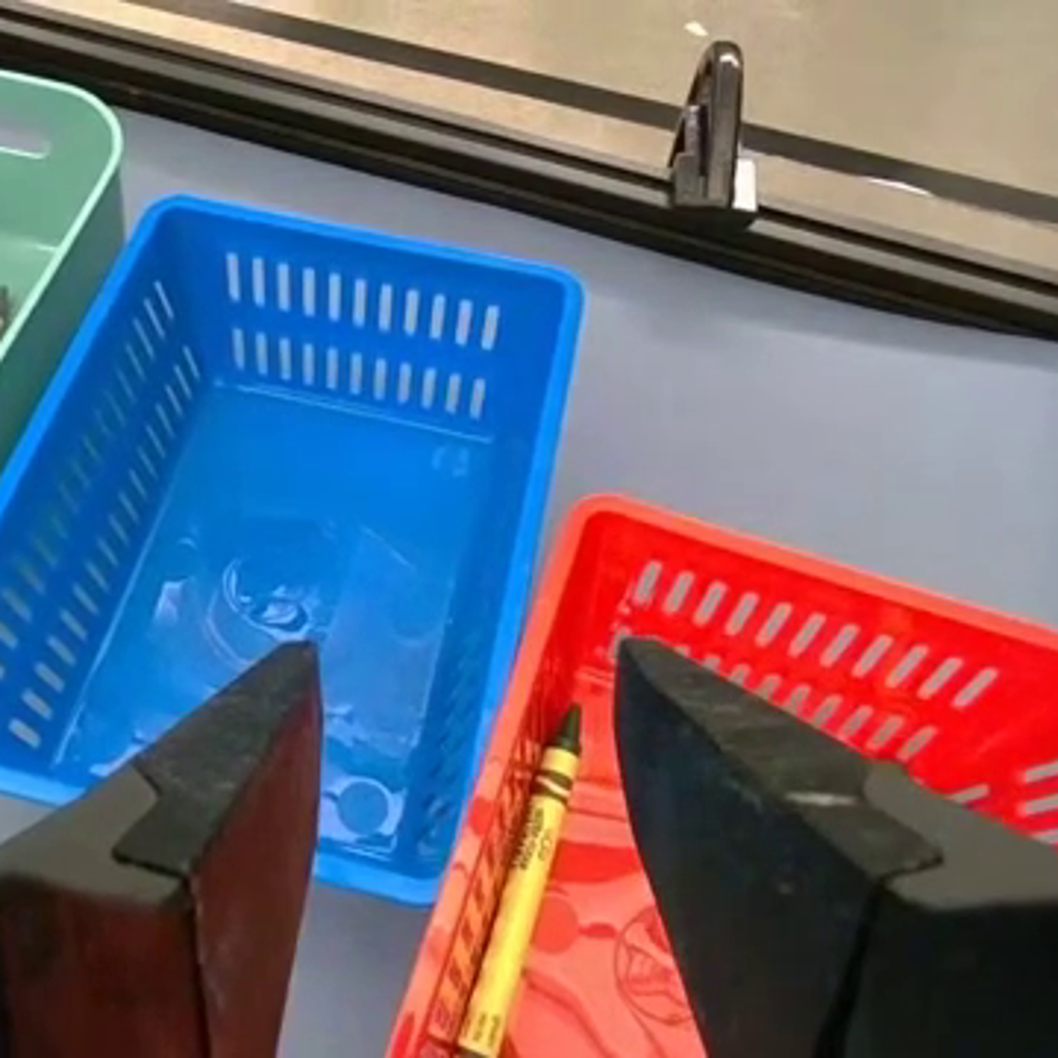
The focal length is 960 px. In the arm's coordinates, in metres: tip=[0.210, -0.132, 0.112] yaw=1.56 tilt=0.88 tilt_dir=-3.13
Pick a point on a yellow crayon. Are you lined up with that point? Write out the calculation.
Yellow crayon: pixel (498, 980)
Going straight down, the gripper lands at: (458, 824)
Offset right in the image: about 0.009 m
Offset up in the image: about -0.021 m
Image right, in the arm's axes = (cos(yaw), sin(yaw)) = (cos(1.56), sin(1.56)) = (0.011, 1.000)
Image up, in the arm's axes = (-sin(yaw), cos(yaw)) = (-1.000, 0.011)
Move = offset right * image right + offset up * image up = 0.009 * (0.011, 1.000) + (-0.021) * (-1.000, 0.011) = (0.021, 0.009) m
Goal = tip + move = (0.210, -0.132) + (0.021, 0.009) = (0.231, -0.123) m
Length of the move = sqrt(0.021^2 + 0.009^2) = 0.023 m
Lined up (within 0.02 m)? 0.023 >= 0.02, so no
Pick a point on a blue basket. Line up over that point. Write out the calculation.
Blue basket: pixel (268, 489)
Going straight down, the gripper lands at: (458, 824)
Offset right in the image: about -0.048 m
Offset up in the image: about 0.102 m
Image right, in the arm's axes = (cos(yaw), sin(yaw)) = (cos(1.56), sin(1.56)) = (0.011, 1.000)
Image up, in the arm's axes = (-sin(yaw), cos(yaw)) = (-1.000, 0.011)
Move = offset right * image right + offset up * image up = -0.048 * (0.011, 1.000) + 0.102 * (-1.000, 0.011) = (-0.103, -0.047) m
Goal = tip + move = (0.210, -0.132) + (-0.103, -0.047) = (0.107, -0.179) m
Length of the move = sqrt((-0.103)^2 + (-0.047)^2) = 0.113 m
Lined up already (within 0.02 m)? 0.113 >= 0.02, so no
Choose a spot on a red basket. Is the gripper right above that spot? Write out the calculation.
Red basket: pixel (968, 695)
Going straight down, the gripper lands at: (458, 824)
Offset right in the image: about 0.109 m
Offset up in the image: about 0.032 m
Image right, in the arm's axes = (cos(yaw), sin(yaw)) = (cos(1.56), sin(1.56)) = (0.011, 1.000)
Image up, in the arm's axes = (-sin(yaw), cos(yaw)) = (-1.000, 0.011)
Move = offset right * image right + offset up * image up = 0.109 * (0.011, 1.000) + 0.032 * (-1.000, 0.011) = (-0.031, 0.109) m
Goal = tip + move = (0.210, -0.132) + (-0.031, 0.109) = (0.179, -0.023) m
Length of the move = sqrt((-0.031)^2 + 0.109^2) = 0.113 m
Lined up (within 0.02 m)? 0.113 >= 0.02, so no
